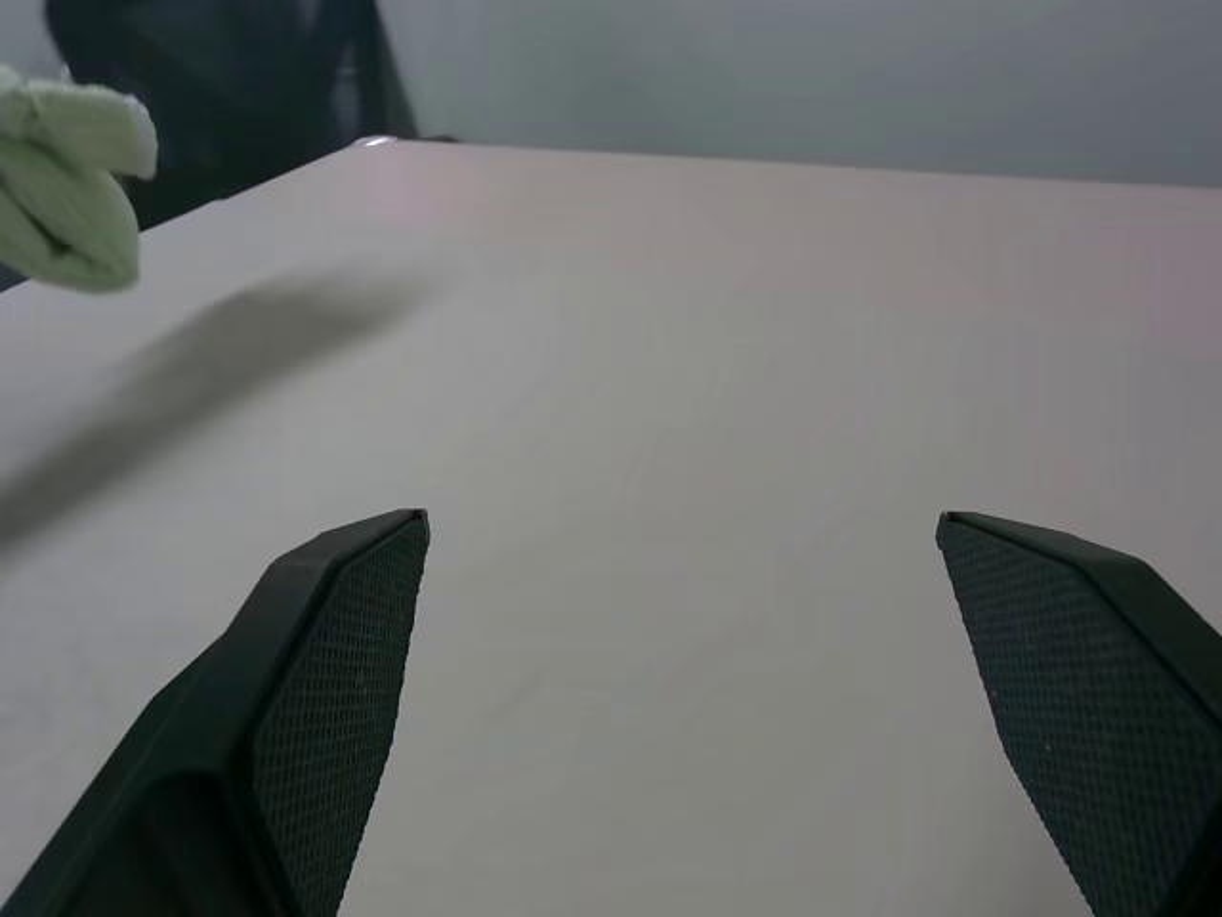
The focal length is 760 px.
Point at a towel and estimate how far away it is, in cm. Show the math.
Position in the image: (67, 172)
Edge pixels: (79, 85), (79, 291)
Apparent size = 291 - 85 = 206 px
Real size ≈ 9.8 cm
Distance = focal length * real size / apparent size = 760 * 9.8 / 206 = 36.2 cm
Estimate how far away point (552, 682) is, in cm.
21.1
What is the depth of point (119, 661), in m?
0.247
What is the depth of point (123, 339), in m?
0.448
